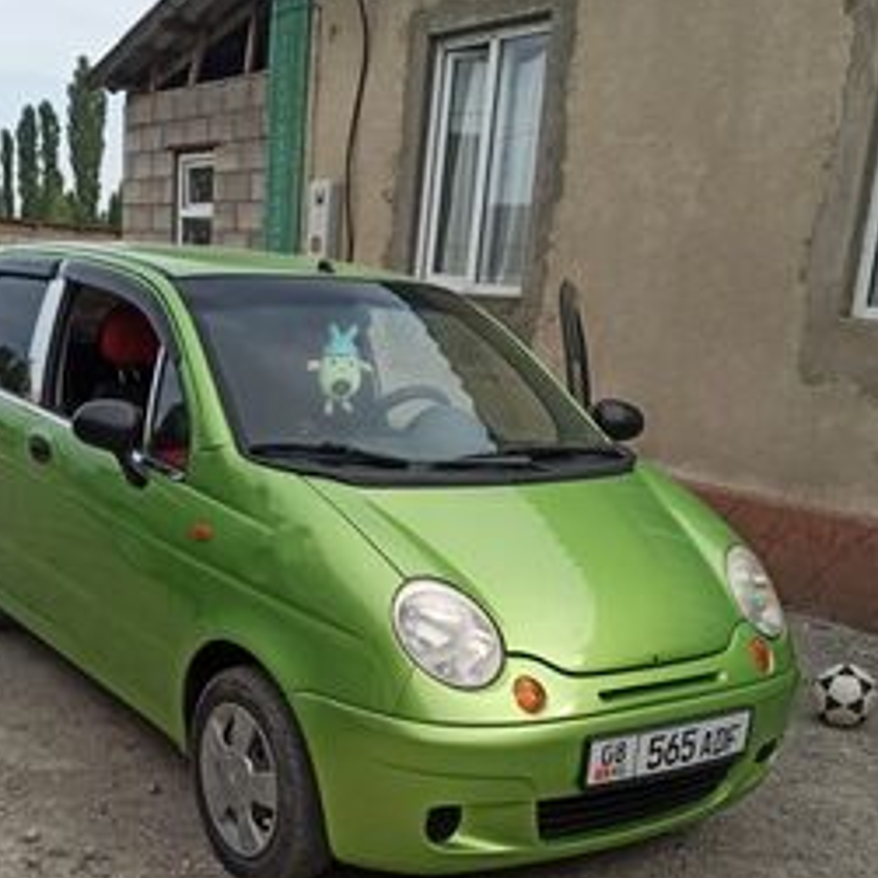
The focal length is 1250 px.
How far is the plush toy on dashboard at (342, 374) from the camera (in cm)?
395.4
